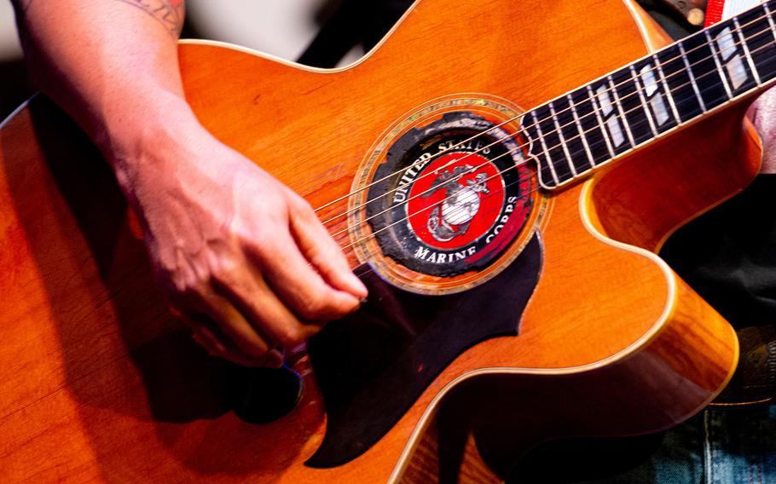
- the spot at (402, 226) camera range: 19.8 inches
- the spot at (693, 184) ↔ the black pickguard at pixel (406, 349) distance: 7.6 inches
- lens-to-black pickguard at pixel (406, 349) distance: 18.8 inches
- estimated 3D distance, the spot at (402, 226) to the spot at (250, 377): 5.0 inches
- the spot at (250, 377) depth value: 19.4 inches
